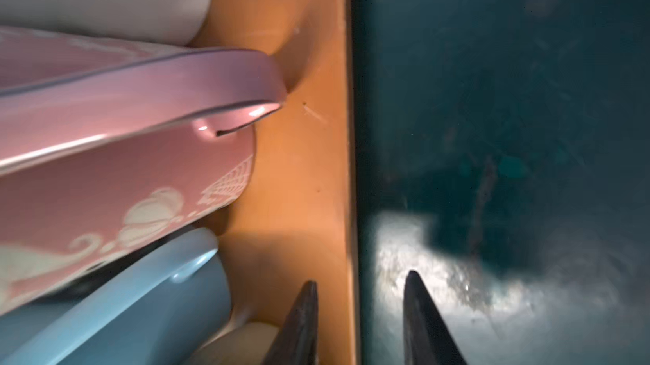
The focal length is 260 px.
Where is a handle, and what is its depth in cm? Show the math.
Location: (44, 121)
Opposite edges: (114, 68), (128, 136)
Size in the image = √((128 − 114)² + (136 − 68)²) = 69 px
Real size ≈ 1.5 cm
Depth = focal length × real size / size in the image = 260 × 1.5 / 69 = 5.7 cm
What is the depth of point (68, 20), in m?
0.101
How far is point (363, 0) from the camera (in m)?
0.102
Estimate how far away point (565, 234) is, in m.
0.086
